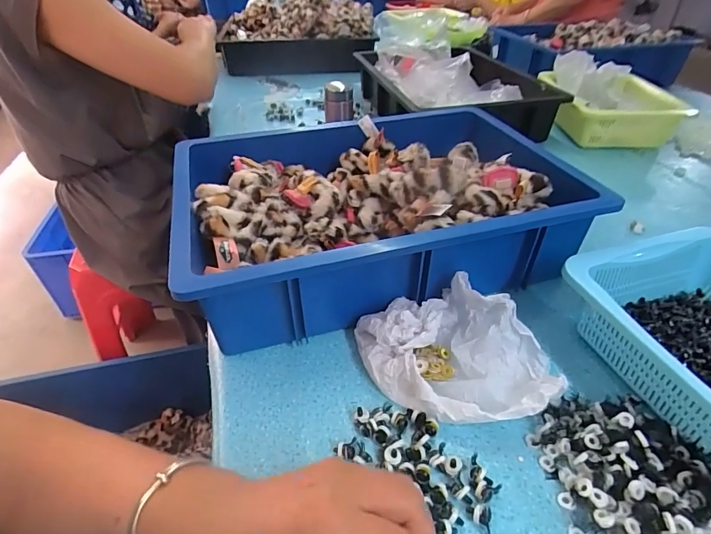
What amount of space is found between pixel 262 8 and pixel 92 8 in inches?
28.64

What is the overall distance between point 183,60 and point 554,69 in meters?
0.858

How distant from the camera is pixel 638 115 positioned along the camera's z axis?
2.579ft

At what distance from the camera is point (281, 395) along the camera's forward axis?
38.5 centimetres

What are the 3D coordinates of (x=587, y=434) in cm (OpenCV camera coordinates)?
(18.7, 13.6, 33.7)

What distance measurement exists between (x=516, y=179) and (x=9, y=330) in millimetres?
1804

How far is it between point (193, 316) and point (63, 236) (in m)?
0.768

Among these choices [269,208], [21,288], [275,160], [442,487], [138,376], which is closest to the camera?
[442,487]

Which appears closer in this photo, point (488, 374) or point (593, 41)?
point (488, 374)

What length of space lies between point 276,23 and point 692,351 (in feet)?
4.132

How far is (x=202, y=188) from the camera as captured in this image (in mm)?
458

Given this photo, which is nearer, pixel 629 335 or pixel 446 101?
pixel 629 335

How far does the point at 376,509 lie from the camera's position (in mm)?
235

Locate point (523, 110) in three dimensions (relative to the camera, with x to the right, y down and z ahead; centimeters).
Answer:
(32.4, -30.2, 80.3)

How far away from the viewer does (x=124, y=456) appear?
0.278 meters

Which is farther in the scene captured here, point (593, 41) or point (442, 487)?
point (593, 41)

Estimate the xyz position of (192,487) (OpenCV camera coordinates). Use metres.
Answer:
(-0.101, 0.136, 0.258)

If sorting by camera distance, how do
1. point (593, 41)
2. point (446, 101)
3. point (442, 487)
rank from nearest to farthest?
1. point (442, 487)
2. point (446, 101)
3. point (593, 41)

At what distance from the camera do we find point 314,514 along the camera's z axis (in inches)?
8.78

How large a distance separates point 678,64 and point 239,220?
1.431 m

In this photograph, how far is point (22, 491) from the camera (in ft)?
0.855

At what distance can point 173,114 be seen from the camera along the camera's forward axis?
958 mm

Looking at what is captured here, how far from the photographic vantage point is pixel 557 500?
12.31 inches
